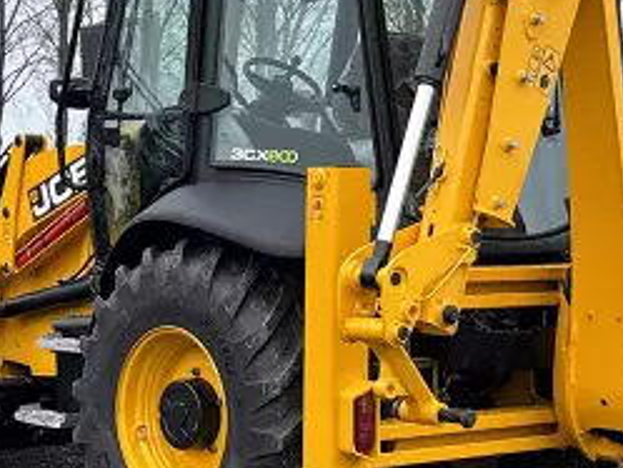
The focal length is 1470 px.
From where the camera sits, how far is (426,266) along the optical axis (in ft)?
14.5

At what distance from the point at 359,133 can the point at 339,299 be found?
28.1 inches

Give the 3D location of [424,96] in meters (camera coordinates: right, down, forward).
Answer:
(0.34, -0.42, 4.51)

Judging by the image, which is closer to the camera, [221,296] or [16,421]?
[221,296]

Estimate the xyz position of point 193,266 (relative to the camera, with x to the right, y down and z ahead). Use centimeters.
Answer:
(-40, 11, 504)

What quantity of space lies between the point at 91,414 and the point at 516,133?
6.27 ft

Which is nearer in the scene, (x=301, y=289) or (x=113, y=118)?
(x=301, y=289)

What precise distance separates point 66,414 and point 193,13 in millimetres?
1755

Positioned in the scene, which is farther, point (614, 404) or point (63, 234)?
point (63, 234)

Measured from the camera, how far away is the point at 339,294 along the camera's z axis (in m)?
4.55

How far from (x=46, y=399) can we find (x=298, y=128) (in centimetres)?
223

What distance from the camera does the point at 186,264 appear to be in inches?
200

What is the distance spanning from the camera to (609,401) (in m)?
4.90

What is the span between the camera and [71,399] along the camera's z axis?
19.7 ft

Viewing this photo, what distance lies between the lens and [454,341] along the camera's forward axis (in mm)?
5022

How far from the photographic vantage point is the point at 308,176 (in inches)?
181

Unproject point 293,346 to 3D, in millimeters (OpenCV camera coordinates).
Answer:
(-58, 363, 4821)

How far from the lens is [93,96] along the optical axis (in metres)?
5.92

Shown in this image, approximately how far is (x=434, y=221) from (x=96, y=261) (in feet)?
6.73

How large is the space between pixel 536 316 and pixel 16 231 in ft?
8.43

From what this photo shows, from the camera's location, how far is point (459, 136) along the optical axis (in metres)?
4.50
